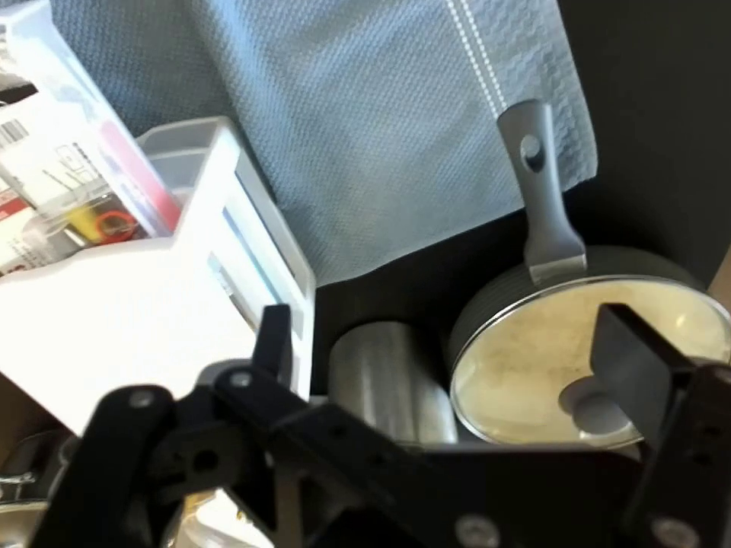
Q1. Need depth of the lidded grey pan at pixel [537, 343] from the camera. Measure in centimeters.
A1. roughly 63 cm

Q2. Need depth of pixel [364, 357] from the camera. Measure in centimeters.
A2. roughly 60 cm

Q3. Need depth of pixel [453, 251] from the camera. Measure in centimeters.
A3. roughly 55 cm

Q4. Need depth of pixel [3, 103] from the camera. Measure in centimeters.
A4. roughly 30 cm

